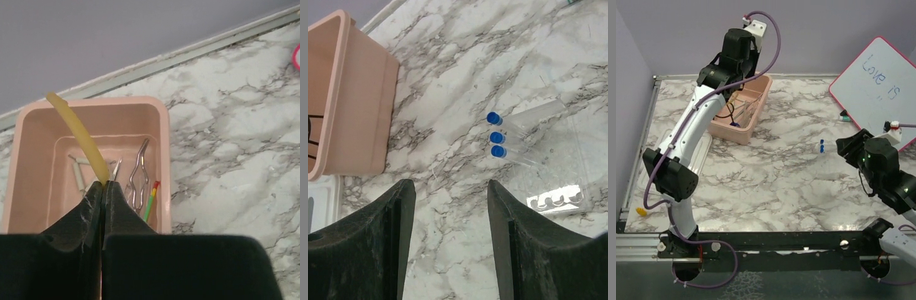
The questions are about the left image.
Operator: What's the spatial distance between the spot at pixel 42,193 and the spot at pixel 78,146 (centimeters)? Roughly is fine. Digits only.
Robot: 12
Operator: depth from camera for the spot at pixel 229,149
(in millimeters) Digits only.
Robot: 488
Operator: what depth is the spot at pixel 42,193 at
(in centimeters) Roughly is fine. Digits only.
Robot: 41
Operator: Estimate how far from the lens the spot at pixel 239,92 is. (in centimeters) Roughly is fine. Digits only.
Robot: 52
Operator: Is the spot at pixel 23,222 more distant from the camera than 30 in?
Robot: No
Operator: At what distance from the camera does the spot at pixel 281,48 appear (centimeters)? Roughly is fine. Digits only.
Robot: 54
